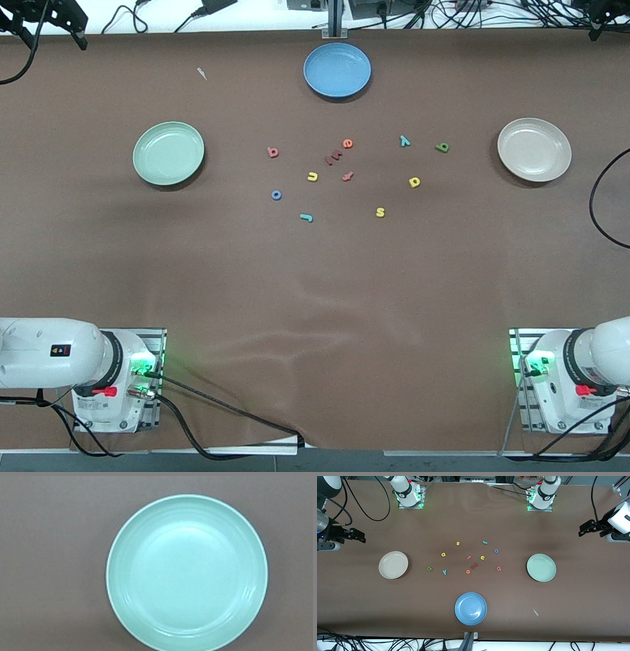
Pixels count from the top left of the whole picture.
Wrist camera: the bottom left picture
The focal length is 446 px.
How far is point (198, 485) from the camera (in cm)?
54.8
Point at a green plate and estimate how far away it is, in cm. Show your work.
Pixel: (186, 574)
Opposite edges: (105, 574), (268, 574)
Size in pixels = 268 - 105 = 163 px
Actual size ≈ 19.8 cm
Distance = focal length * actual size / size in pixels = 446 * 19.8 / 163 = 54.2 cm
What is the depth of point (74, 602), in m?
0.57
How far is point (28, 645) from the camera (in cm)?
58.2
